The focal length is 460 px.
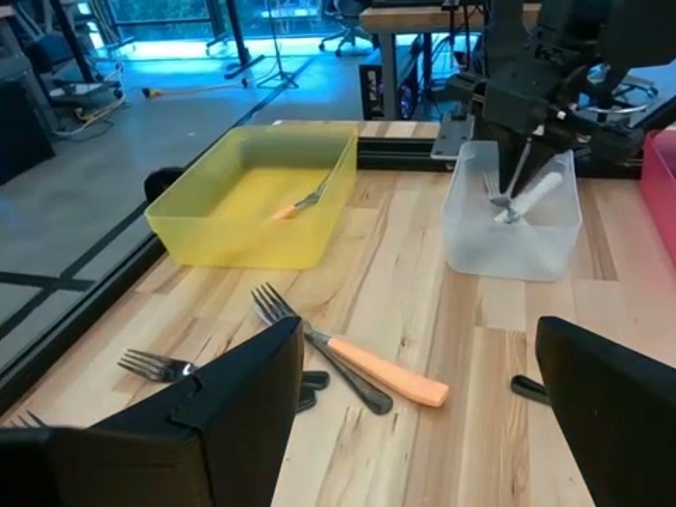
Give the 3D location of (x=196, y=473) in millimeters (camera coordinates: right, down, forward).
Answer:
(-18, 28, 59)

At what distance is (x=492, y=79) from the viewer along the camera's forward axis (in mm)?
360

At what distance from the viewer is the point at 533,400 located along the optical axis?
1.057 ft

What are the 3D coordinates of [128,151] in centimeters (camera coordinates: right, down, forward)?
(-134.5, -66.1, 308.2)

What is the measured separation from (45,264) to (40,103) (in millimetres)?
1645

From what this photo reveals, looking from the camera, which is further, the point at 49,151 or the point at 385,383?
the point at 49,151

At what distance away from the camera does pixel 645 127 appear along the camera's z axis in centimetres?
52.2

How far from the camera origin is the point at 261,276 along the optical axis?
1.597 feet

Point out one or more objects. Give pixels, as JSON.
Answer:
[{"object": "clear bin", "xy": [514, 247]}]

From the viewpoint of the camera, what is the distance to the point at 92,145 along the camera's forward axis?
3.24 m

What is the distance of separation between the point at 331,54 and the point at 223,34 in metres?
1.13

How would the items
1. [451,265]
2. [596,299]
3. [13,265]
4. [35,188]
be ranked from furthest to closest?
[35,188] → [13,265] → [451,265] → [596,299]

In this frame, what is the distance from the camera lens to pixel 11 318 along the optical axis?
183.8cm

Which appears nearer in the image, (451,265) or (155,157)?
(451,265)

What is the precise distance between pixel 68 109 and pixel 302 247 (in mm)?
3949

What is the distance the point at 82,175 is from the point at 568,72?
9.968 ft

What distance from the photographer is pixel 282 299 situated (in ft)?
1.44

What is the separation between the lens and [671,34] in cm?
28.4
